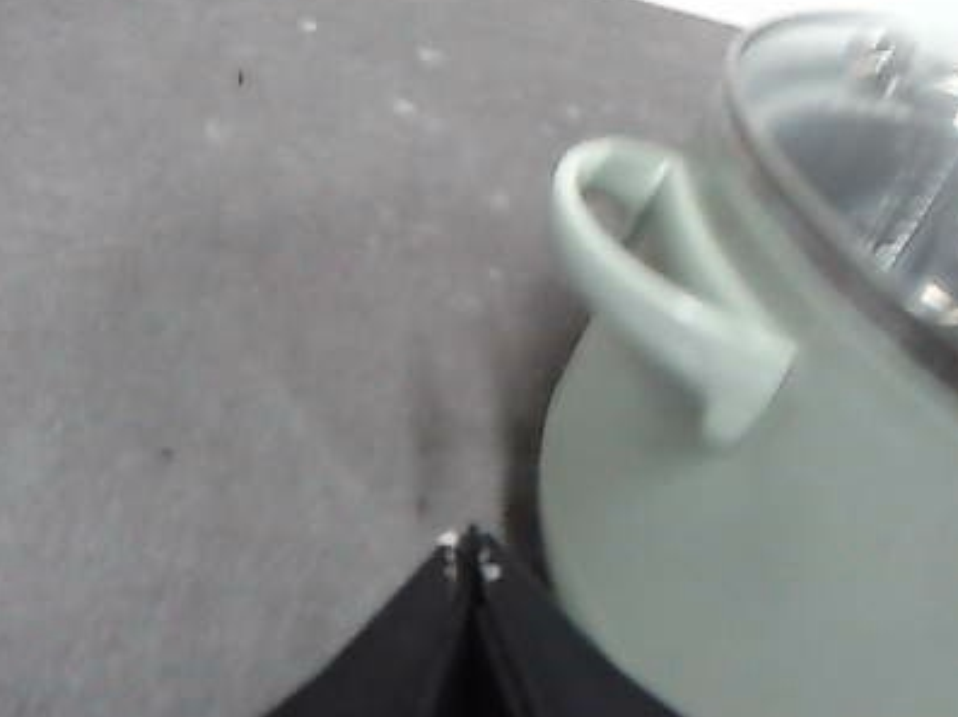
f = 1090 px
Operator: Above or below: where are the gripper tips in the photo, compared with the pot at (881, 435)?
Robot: In the photo, the gripper tips are below the pot at (881, 435).
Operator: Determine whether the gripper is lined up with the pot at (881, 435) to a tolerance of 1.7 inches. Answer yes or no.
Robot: No
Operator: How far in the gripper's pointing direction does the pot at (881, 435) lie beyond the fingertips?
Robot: Around 70 millimetres to go.
